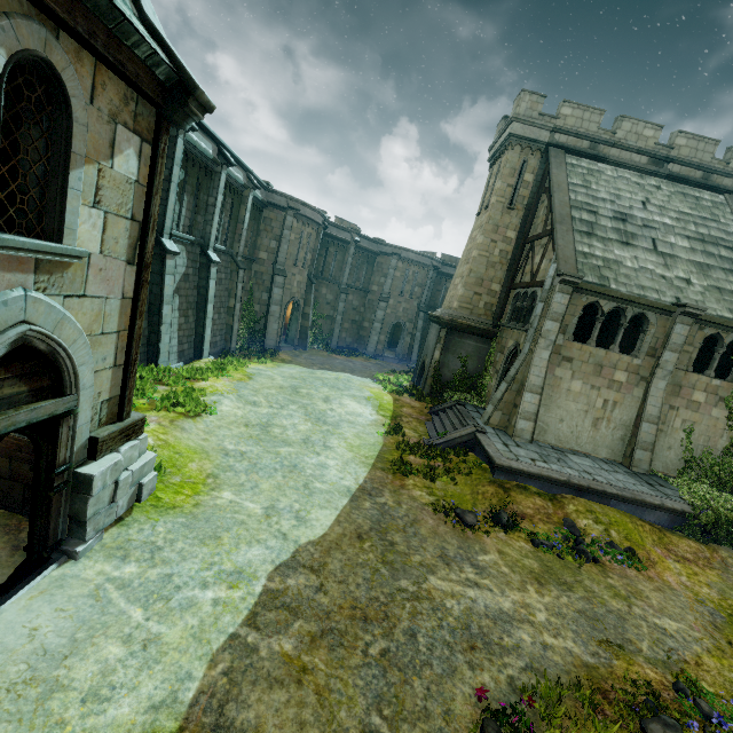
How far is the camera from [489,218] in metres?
19.7

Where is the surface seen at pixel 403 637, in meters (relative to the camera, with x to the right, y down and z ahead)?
(0.62, 4.49, 6.08)

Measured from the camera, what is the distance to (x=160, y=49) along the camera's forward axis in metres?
5.36

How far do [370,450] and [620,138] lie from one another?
20.1 m

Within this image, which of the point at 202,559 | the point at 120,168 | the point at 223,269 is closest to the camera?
the point at 120,168

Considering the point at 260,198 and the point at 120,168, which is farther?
the point at 260,198

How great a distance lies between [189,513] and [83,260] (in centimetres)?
522

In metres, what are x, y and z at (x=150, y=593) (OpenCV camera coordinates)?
(-3.36, 3.54, 5.70)

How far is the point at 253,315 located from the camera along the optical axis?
24.9m

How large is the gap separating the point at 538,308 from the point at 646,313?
4132 millimetres

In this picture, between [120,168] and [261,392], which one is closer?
[120,168]

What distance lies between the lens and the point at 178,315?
16203 mm

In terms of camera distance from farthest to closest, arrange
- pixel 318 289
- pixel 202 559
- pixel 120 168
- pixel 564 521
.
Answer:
1. pixel 318 289
2. pixel 564 521
3. pixel 202 559
4. pixel 120 168

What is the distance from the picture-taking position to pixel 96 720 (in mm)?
4078

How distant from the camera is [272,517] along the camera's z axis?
8.20m

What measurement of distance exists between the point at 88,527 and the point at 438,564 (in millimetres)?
6765

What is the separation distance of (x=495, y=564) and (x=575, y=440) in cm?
882

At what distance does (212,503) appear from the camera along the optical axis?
815cm

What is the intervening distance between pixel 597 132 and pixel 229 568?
24137mm

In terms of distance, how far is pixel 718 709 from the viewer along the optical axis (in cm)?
625

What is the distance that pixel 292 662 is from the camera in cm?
523

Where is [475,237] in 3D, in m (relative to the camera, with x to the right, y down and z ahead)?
(6.27, -7.39, 21.02)

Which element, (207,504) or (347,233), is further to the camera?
(347,233)
